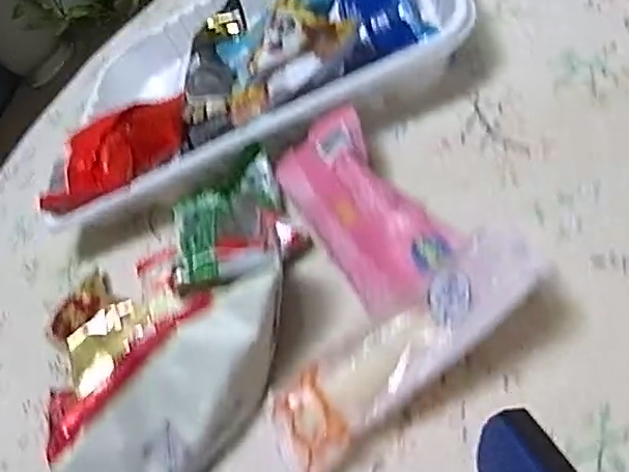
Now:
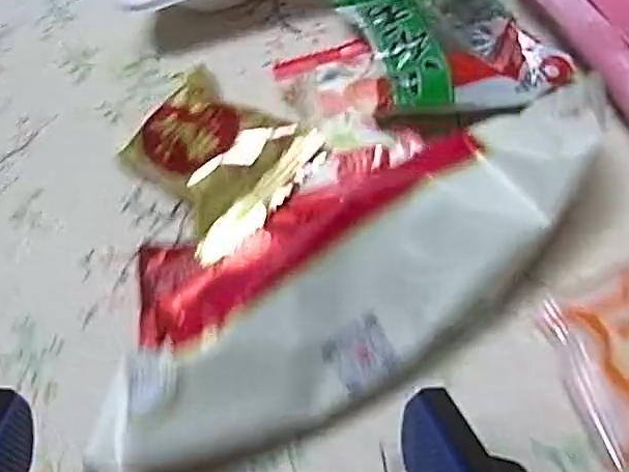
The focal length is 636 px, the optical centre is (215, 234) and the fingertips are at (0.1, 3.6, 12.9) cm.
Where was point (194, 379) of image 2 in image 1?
out of view
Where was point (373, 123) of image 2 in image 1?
[178, 295]
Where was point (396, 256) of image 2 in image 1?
[167, 378]
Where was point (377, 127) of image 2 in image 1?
[180, 296]
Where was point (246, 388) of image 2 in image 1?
out of view
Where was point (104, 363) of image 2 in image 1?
out of view
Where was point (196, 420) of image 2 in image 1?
out of view
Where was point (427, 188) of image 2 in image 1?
[176, 331]
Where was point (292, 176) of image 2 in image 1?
[129, 336]
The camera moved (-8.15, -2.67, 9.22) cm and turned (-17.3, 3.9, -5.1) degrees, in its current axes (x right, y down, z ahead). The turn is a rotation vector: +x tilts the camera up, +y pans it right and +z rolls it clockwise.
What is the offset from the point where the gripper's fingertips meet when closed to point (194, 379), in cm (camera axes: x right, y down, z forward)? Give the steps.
Same point in image 1: out of view, so can't triangulate
Depth by eye ≈ 15.9 cm
Right of the camera = (x - centre x) × depth / focal length = (194 - 215) × 15.9 / 636 = -0.5 cm
Down from the camera = (y - centre y) × depth / focal length = (379 - 234) × 15.9 / 636 = 3.6 cm
From the fingertips = (right, down, depth) - fingertips = (-0.5, 3.6, 15.9) - (0.1, 3.6, 12.9) = (-0.6, 0.0, 3.0) cm
Between the fingers? no
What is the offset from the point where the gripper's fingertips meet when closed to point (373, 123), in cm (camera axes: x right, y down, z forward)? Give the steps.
Same point in image 1: (178, 295)
Lens distortion: small
Without the rotation = (178, 295) rotated by (17.3, -3.9, 5.1) degrees = (136, 95)
Disparity in x = 136 - 373 = -237 px
Pixels from centre = 136 - 215 = -79 px
Depth = (focal length × move right - pixels from centre × move ahead) / disparity = (636 × (-8.15) - (-79) × 9.22) / (-237) = (-5183.4 - (-728.38)) / (-237) = -4455.02 / (-237) = 18.8 cm
Right of the camera ≈ 4.8 cm
Down from the camera ≈ -3.4 cm
From the fingertips = (right, down, depth) - fingertips = (4.8, -3.4, 18.8) - (0.1, 3.6, 12.9) = (4.7, -7.0, 5.9) cm
Between the fingers? no
